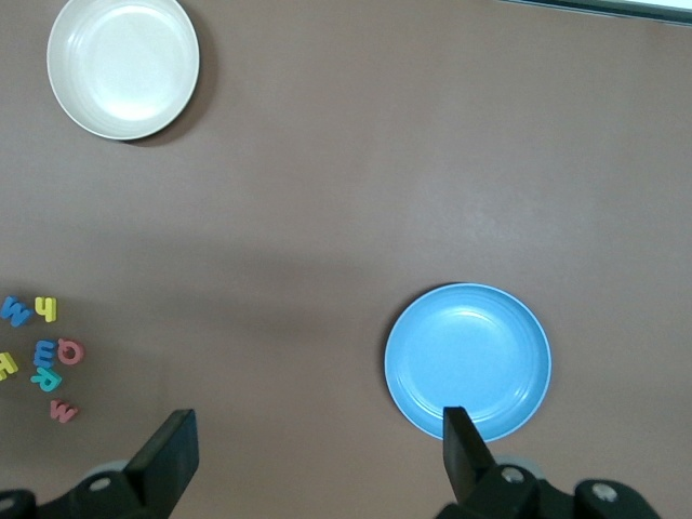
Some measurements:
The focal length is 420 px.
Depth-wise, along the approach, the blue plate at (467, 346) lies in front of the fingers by 13.6 inches.
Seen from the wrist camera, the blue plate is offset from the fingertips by 6.4 inches right.
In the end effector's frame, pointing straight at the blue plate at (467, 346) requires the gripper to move down.
